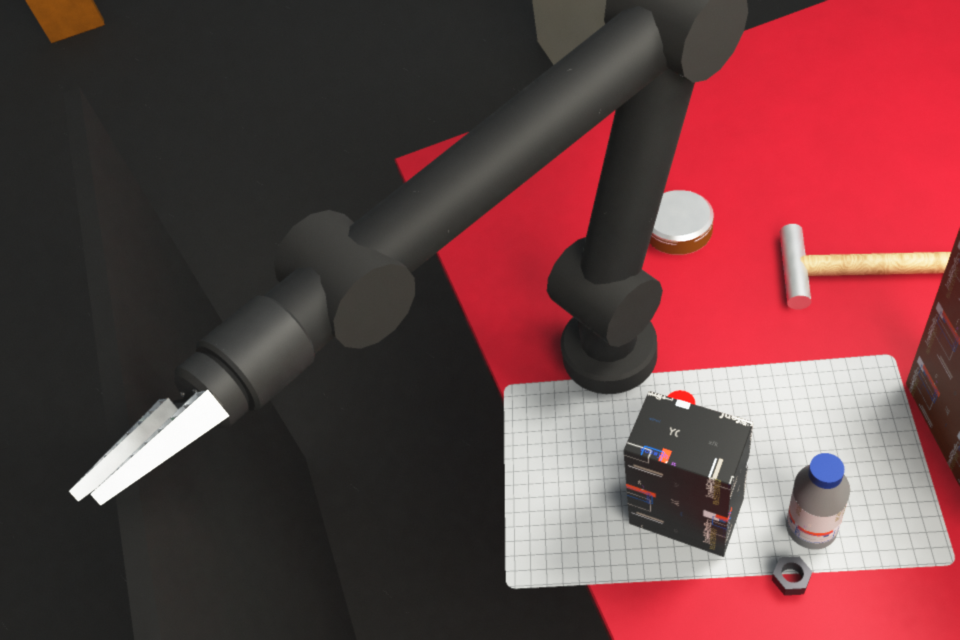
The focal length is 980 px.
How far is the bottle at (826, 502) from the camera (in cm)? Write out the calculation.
Actual span ≈ 4.9 cm
Opposite edges: (792, 493), (845, 508)
Apparent span = √((845 - 792)² + (508 - 493)²) = 55 px
Depth = focal length · actual span / apparent span = 980 · 4.9 / 55 = 87.3 cm
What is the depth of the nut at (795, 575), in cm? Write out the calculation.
Actual span ≈ 3.7 cm
Opposite edges: (772, 577), (811, 574)
Apparent span = √((811 - 772)² + (577 - 574)²) = 39 px
Depth = focal length · actual span / apparent span = 980 · 3.7 / 39 = 93.0 cm
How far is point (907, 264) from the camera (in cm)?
113.0
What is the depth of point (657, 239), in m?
1.207
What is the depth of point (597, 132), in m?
1.372
